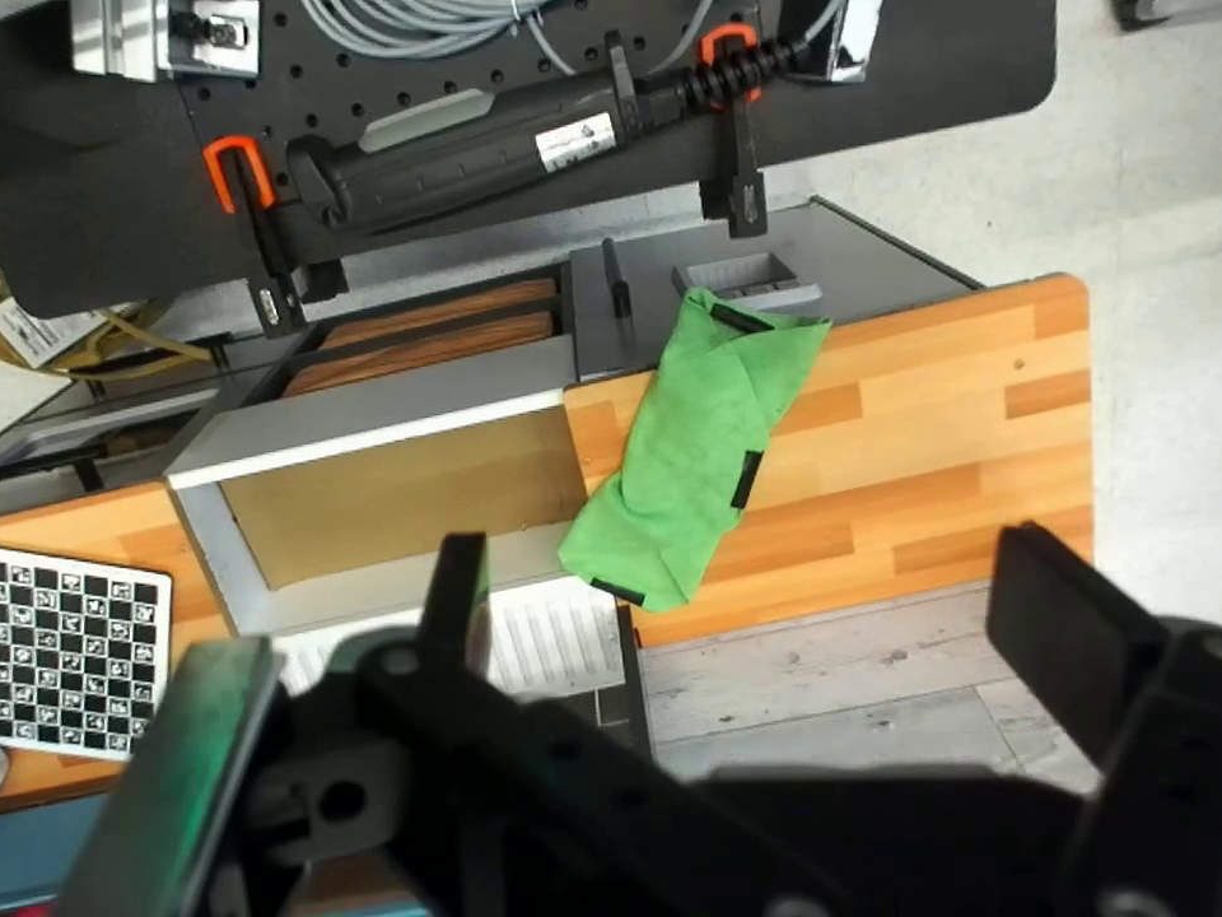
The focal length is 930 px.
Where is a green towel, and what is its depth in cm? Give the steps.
Position in the image: (691, 446)
Edges: (618, 597), (759, 313)
Span in pixels = √((759 − 618)² + (597 − 313)²) = 317 px
Physical span ≈ 25.8 cm
Depth = focal length × physical span ÷ span in pixels = 930 × 25.8 ÷ 317 = 75.7 cm
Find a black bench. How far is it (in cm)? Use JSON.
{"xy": [93, 242], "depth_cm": 60.8}
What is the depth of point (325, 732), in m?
0.11
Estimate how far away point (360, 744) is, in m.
0.11
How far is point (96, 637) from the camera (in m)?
0.84
